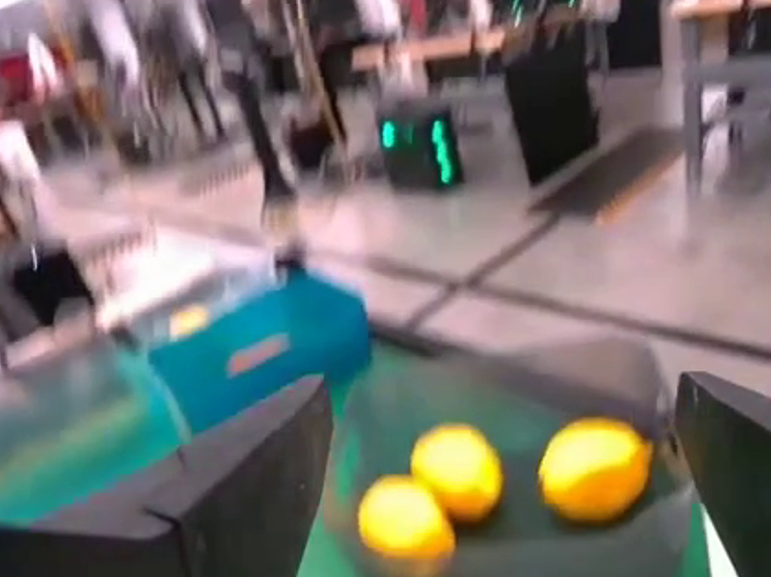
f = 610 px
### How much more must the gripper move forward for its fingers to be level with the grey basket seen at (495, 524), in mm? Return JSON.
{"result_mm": 219}

